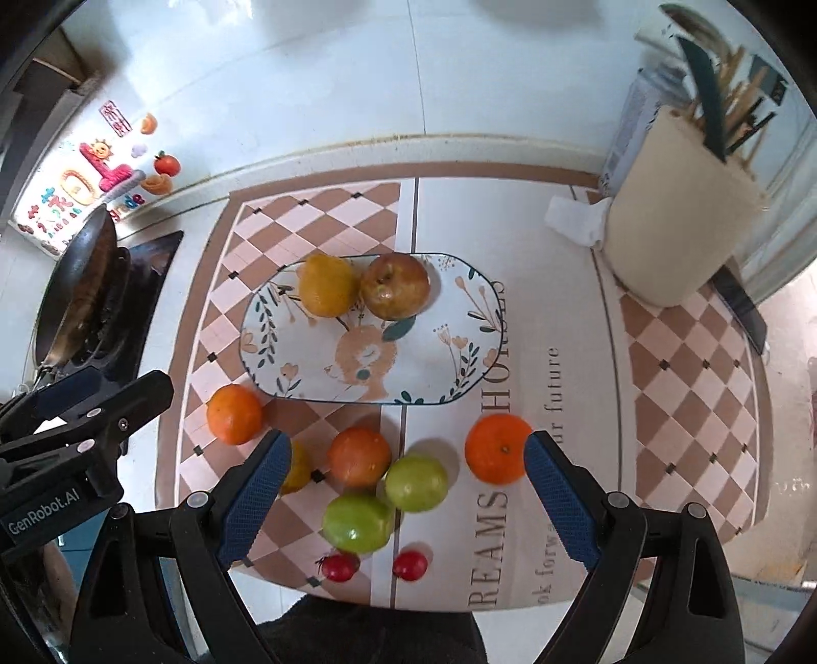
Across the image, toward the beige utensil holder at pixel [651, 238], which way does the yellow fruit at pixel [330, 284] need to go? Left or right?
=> right
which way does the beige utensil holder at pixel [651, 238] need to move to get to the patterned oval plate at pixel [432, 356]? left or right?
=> left
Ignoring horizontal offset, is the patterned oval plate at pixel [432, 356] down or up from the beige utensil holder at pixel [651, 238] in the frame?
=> down
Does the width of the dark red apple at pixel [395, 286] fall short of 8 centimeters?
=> yes
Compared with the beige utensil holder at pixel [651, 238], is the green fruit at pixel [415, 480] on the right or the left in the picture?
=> left
